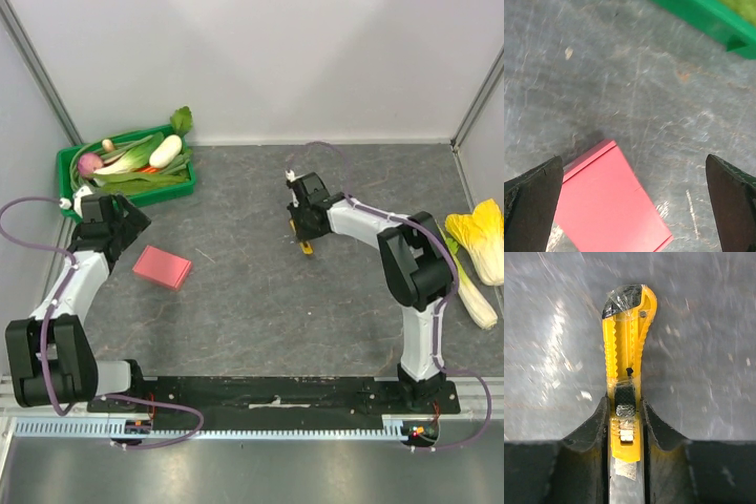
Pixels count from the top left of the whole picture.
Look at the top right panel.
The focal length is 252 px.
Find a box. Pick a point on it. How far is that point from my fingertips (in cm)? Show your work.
Where the fingertips would meet: pixel (633, 164), depth: about 14.9 cm
Box: pixel (611, 217), depth: about 23.5 cm
Ahead = object depth - fingertip depth = 23.5 - 14.9 = 8.6 cm
Right of the fingertips: about -2.2 cm
Down from the fingertips: about 6.1 cm
Straight-line distance = sqrt(ahead^2 + right^2 + down^2) = sqrt(8.6^2 + (-2.2)^2 + 6.1^2) = 10.8 cm
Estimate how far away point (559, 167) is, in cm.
14.3
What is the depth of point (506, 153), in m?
0.216
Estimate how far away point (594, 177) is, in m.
0.225
